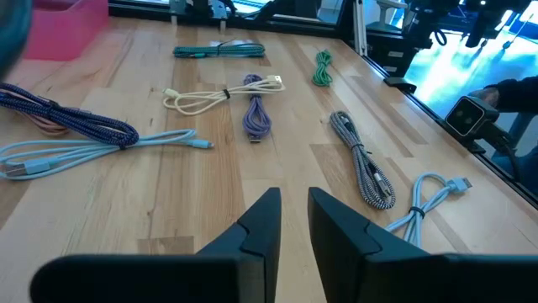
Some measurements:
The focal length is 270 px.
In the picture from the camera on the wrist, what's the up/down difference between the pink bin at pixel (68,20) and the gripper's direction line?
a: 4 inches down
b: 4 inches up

b

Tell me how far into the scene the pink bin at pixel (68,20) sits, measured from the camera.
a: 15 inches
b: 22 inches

a

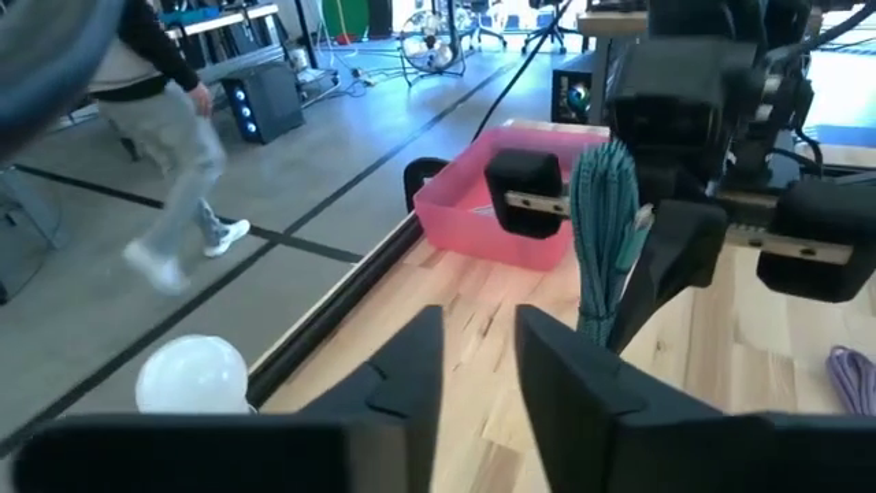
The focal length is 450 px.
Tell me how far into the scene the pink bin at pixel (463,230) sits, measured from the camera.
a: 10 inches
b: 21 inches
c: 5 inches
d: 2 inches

b

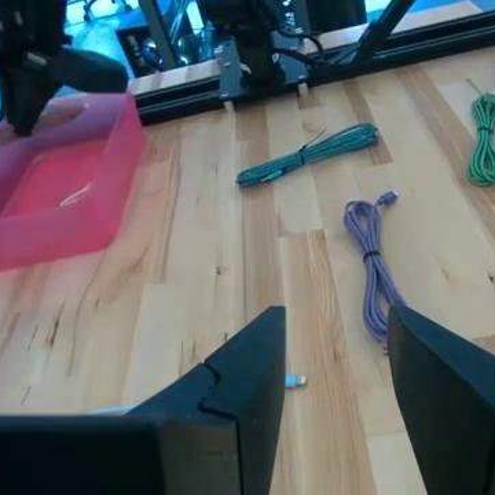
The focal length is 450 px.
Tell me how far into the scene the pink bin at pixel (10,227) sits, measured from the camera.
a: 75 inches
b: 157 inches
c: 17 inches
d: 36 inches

c

